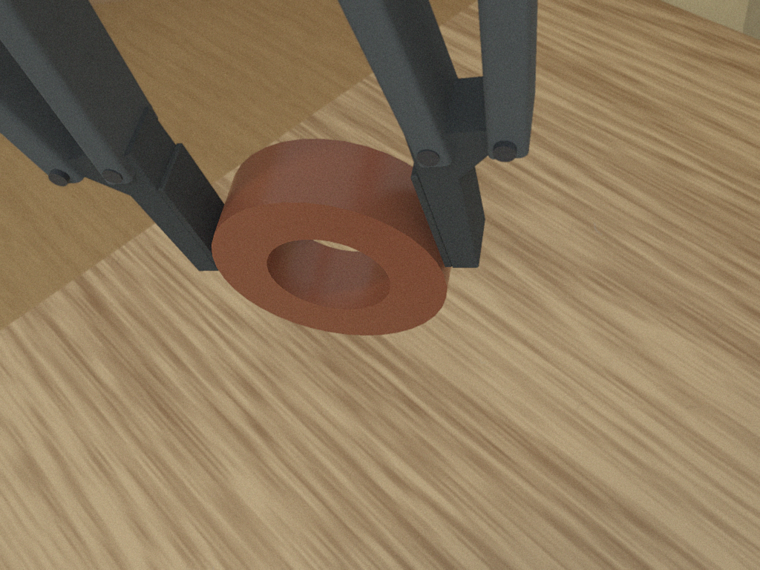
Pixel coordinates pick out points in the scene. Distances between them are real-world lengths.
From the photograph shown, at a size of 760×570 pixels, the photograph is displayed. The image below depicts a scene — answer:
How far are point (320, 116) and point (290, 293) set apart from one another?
0.41 meters

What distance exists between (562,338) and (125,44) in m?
2.19

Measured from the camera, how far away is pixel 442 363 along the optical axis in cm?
46.8

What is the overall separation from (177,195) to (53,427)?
326mm

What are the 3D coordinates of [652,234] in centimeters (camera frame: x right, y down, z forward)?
(16.8, -3.1, 50.7)

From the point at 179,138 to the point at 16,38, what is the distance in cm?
199.3

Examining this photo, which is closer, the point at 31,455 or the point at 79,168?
the point at 79,168

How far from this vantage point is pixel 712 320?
0.46 metres

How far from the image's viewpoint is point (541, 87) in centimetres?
60.3

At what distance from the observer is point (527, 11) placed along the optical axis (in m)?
0.13

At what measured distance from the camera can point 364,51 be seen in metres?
0.14

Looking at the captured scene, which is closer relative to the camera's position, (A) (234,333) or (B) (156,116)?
(B) (156,116)

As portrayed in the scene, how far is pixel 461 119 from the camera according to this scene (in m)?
0.16

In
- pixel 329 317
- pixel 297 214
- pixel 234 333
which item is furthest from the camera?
pixel 234 333

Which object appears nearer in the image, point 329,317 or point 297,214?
point 297,214

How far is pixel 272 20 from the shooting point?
2.34m

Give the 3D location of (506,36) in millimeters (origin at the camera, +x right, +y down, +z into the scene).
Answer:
(21, -40, 134)

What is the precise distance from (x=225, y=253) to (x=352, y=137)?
1.314ft

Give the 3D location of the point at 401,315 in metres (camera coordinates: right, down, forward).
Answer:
(0.006, 0.008, 0.218)

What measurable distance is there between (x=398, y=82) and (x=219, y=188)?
0.45 meters

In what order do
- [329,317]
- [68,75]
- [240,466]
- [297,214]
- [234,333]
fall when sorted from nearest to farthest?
1. [68,75]
2. [297,214]
3. [329,317]
4. [240,466]
5. [234,333]

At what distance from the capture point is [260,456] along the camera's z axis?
17.53 inches

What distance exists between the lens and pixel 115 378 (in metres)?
0.49
